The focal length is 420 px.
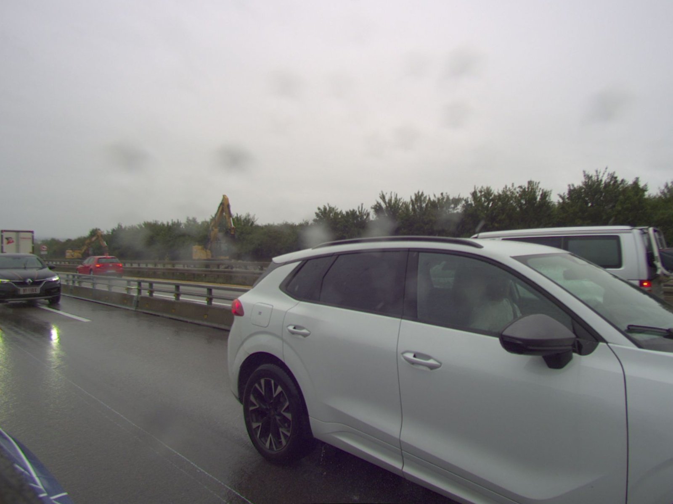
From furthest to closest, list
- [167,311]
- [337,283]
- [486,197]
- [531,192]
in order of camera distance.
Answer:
[486,197] > [531,192] > [167,311] > [337,283]

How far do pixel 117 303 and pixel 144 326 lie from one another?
183 cm

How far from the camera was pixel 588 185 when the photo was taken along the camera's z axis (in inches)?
1326

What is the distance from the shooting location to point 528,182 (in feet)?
121

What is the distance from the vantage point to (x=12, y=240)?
138ft

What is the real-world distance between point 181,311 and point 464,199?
36.5m

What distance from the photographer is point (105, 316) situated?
11853 millimetres

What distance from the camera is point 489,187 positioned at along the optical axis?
4054cm

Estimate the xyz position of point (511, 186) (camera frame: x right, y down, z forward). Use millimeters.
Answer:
(16612, -6038, 38898)

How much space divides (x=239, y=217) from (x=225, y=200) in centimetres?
2083

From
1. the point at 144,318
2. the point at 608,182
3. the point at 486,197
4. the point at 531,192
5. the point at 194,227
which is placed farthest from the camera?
the point at 194,227

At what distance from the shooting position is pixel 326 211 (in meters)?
56.2

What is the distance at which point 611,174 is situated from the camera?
32136mm

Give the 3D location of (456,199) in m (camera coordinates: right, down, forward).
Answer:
(12.32, -5.21, 42.42)

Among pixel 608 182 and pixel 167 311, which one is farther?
pixel 608 182

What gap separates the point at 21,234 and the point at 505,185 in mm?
47330

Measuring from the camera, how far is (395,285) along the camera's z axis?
3118 millimetres

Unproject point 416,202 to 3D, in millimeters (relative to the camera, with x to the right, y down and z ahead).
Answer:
(8796, -5276, 45408)

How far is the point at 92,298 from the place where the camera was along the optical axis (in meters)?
14.2

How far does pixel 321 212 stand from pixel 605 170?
32490mm

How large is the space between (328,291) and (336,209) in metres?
51.0

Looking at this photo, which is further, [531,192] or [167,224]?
[167,224]
